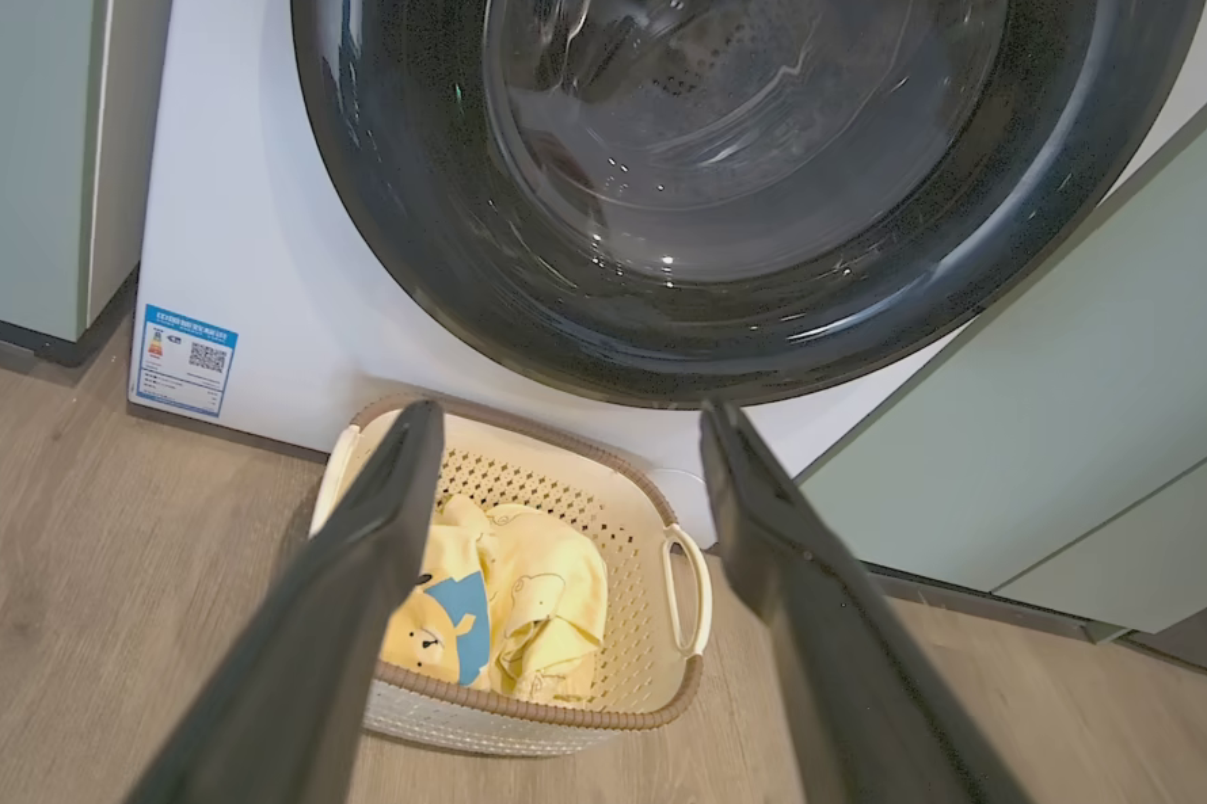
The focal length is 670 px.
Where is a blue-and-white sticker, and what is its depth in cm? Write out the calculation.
Position in the image: (183, 358)
Opposite edges: (138, 352), (228, 373)
Size in pixels = √((228 − 138)² + (373 − 352)²) = 92 px
True size ≈ 7.2 cm
Distance from the camera = focal length × true size ÷ size in pixels = 670 × 7.2 ÷ 92 = 52.4 cm
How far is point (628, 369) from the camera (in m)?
0.49
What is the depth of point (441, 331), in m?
0.52
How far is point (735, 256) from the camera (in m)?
0.48
